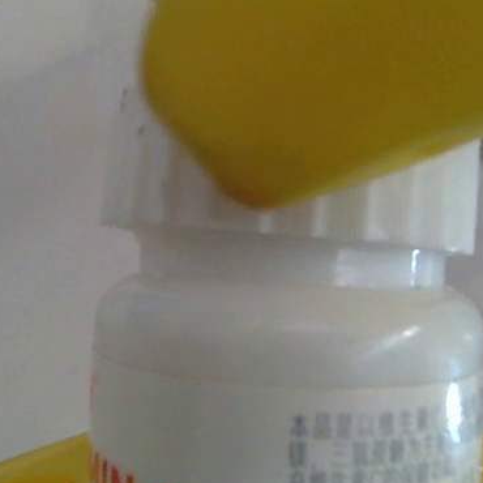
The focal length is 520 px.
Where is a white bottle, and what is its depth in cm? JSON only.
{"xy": [287, 379], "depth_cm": 4.9}
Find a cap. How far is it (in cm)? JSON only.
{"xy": [422, 206], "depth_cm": 5.6}
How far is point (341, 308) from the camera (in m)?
0.05
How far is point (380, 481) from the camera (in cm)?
4.9
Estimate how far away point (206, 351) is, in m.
0.05
